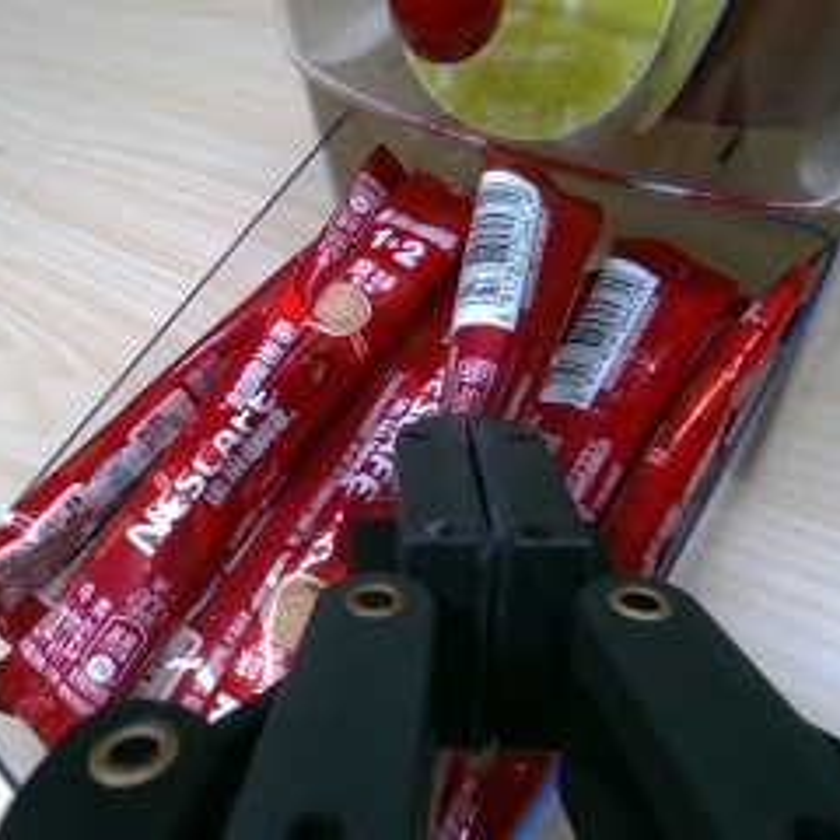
Question: If the arm adds an item to the right end of the row formed by the yellow disc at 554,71 and the slim red foil coffee-stick sachet at 173,533, which one does it go next to, the yellow disc or the slim red foil coffee-stick sachet at 173,533?
(A) the slim red foil coffee-stick sachet
(B) the yellow disc
Answer: (B) the yellow disc

Question: If you extend the line from the slim red foil coffee-stick sachet at 173,533 through the yellow disc beyond the yellow disc, does it keep heading right or left horizontally?
(A) right
(B) left
Answer: (A) right

